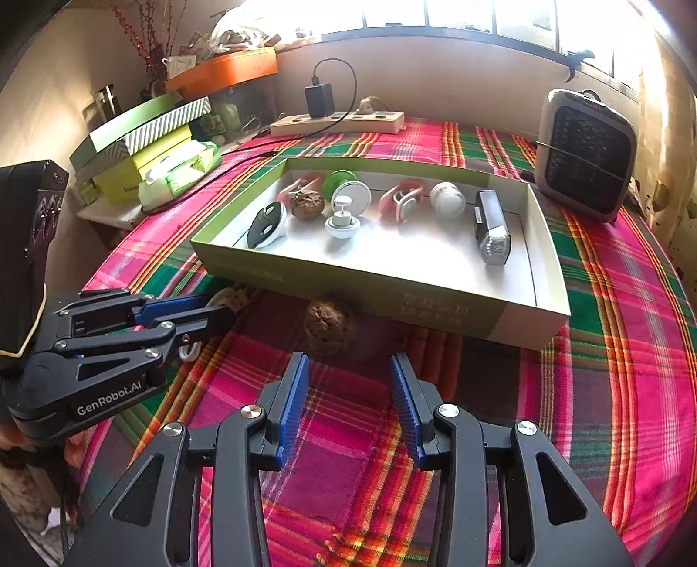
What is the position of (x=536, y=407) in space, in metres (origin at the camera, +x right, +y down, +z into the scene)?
(0.100, 0.060, 0.105)

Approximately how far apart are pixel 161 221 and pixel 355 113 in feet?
1.247

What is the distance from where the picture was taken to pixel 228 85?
391mm

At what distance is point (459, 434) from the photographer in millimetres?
66

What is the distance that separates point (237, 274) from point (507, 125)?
56.9 cm

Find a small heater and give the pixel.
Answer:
(584, 157)

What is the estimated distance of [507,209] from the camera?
0.676 ft

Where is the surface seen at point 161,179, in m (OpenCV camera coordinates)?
(-0.262, -0.161, 0.288)

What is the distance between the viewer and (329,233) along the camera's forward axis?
0.210m

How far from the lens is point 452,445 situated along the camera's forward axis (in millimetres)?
63

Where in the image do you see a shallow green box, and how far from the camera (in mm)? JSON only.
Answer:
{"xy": [392, 301], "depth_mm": 137}

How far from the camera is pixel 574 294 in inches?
5.65

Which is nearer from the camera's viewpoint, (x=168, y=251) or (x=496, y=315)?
(x=496, y=315)

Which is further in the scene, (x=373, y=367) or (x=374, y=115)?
(x=374, y=115)

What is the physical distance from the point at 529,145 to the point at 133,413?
638 mm

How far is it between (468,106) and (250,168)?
44.4 centimetres

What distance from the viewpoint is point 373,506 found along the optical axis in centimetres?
8.9

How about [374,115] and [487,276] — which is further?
[374,115]

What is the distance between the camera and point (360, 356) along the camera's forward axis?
0.461ft
